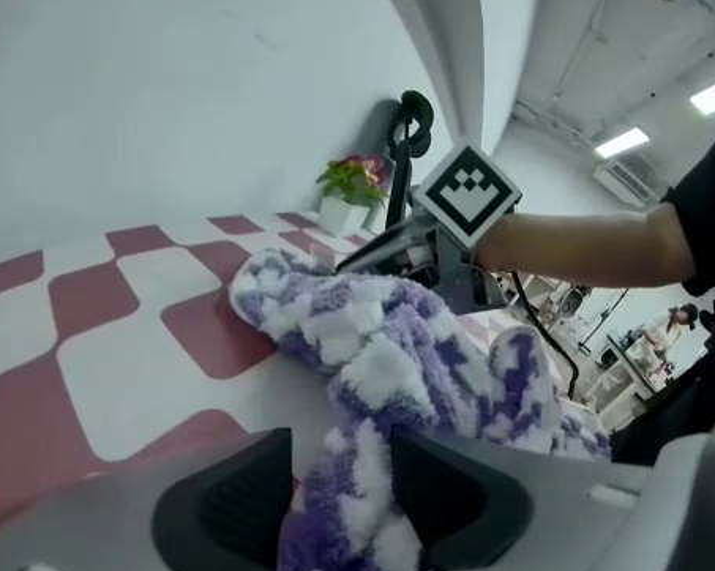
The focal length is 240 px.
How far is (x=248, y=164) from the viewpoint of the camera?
0.385 m

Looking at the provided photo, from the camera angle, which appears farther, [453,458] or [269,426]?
[269,426]

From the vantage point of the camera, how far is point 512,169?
364.3 cm

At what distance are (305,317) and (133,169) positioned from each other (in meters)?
0.317

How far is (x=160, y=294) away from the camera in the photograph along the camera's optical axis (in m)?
0.156

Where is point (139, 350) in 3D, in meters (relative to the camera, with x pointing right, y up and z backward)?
(-0.134, -0.038, -0.110)

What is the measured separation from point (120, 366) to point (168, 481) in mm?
106

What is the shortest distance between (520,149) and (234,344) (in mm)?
5102

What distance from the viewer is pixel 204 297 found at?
17.5cm

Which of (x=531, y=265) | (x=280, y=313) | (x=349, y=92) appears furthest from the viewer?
(x=349, y=92)

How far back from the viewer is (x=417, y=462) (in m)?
0.069

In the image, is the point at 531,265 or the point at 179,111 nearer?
the point at 531,265

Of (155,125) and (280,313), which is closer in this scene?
(280,313)

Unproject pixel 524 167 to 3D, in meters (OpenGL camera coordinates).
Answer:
(2.900, 2.083, -3.557)

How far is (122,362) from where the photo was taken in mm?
98

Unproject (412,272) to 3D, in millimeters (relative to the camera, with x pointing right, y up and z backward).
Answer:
(54, 13, -230)

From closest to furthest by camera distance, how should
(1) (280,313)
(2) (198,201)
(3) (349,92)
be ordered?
(1) (280,313) < (2) (198,201) < (3) (349,92)

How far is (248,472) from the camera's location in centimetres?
5.4

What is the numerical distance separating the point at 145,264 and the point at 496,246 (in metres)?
0.321

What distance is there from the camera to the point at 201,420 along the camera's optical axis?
0.317 feet

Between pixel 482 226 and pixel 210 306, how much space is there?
22.5cm

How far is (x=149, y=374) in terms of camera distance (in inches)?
3.99

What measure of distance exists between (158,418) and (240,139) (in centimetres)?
41.7
